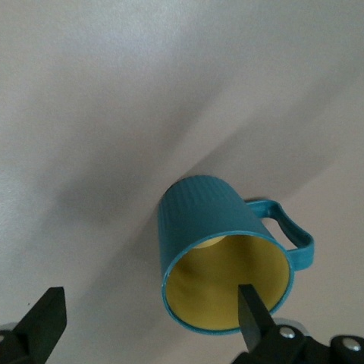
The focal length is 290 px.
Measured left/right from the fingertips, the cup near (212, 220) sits 36 mm to the right.
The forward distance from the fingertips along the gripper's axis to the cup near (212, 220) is 22 mm.
